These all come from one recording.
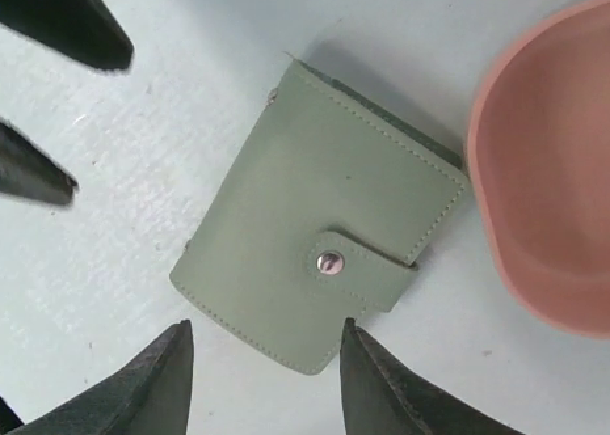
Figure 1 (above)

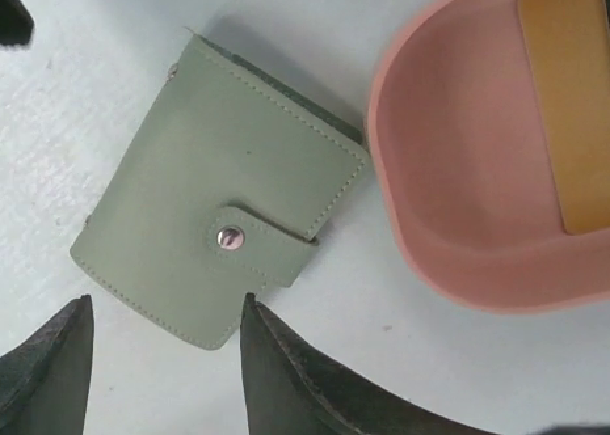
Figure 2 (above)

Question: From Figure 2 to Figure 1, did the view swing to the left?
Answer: yes

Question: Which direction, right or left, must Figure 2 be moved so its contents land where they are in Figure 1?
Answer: right

